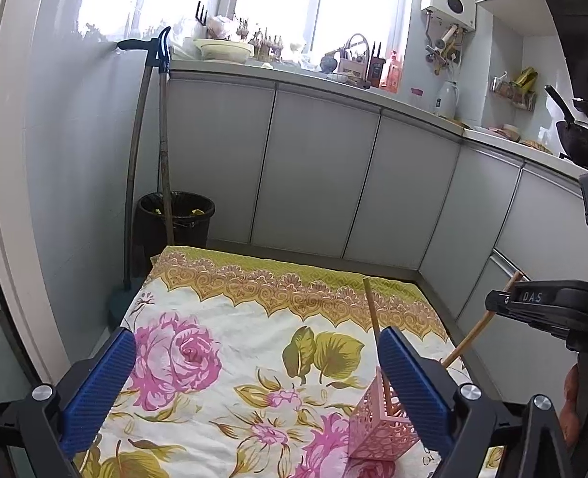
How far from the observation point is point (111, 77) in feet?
1.754

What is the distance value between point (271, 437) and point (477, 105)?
1.738 meters

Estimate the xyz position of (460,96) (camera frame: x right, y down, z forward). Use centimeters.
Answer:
(101.3, -84.0, 143.1)

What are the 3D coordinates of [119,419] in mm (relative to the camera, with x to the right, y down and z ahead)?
(-195, 210, 254)

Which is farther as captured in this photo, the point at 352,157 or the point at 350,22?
the point at 350,22

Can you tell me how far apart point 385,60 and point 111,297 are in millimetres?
1749

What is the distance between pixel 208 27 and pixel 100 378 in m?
1.677

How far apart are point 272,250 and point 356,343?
2.592 ft

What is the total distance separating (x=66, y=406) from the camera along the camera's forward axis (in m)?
0.055

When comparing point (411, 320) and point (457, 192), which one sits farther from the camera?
point (457, 192)

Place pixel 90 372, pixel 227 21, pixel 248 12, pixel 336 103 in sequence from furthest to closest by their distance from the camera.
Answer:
pixel 248 12, pixel 227 21, pixel 336 103, pixel 90 372

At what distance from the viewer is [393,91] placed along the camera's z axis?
1.510 m

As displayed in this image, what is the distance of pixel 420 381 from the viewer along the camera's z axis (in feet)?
0.277

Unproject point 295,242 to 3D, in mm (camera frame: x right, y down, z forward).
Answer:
(5, 13, 1235)

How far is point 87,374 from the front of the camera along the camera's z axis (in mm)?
70

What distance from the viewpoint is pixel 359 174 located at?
3.714 feet

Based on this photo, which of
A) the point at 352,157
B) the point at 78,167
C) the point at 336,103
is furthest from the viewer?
the point at 352,157

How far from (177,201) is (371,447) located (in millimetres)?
981

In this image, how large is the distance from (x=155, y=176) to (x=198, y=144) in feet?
0.677

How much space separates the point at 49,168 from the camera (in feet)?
1.280

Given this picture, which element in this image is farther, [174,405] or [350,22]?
[350,22]

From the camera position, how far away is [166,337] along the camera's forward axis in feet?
1.267

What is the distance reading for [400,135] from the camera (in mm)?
1077
